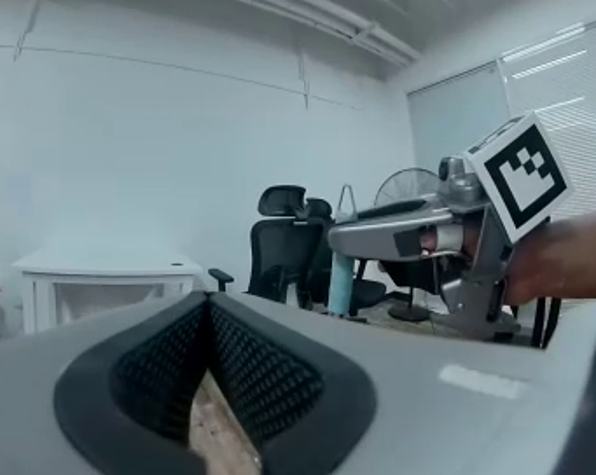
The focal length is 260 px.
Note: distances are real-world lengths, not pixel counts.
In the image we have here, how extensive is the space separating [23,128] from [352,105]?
2.92 metres

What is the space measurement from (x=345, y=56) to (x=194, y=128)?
2.03 metres

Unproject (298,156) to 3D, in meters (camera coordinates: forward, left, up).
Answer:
(2.214, -0.021, 0.676)

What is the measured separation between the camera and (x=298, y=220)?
1459 millimetres

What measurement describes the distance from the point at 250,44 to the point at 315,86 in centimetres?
74.4

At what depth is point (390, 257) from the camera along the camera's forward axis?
8.48 inches

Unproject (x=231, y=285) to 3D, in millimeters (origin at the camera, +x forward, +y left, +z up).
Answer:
(1934, 466, -362)

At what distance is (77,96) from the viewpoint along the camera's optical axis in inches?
43.03

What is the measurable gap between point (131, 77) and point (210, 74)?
2.000ft

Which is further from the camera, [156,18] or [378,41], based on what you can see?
[378,41]

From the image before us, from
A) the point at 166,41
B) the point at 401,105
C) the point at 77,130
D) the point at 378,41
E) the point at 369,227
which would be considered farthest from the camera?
the point at 401,105

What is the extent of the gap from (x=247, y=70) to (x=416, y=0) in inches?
91.16

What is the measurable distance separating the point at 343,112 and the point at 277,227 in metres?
1.74

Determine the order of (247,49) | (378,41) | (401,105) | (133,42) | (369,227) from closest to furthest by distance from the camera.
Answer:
(369,227)
(133,42)
(247,49)
(378,41)
(401,105)

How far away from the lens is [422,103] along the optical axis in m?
2.73

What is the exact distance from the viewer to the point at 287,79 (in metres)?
2.11

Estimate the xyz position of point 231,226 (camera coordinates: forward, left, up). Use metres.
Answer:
(1.888, 0.469, 0.073)

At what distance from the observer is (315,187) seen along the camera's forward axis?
2356 mm

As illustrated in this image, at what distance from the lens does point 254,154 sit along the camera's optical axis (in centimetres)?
195.0

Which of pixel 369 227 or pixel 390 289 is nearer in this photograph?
pixel 369 227

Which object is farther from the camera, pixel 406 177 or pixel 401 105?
pixel 401 105

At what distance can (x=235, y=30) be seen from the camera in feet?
5.75

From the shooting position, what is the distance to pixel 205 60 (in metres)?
1.62
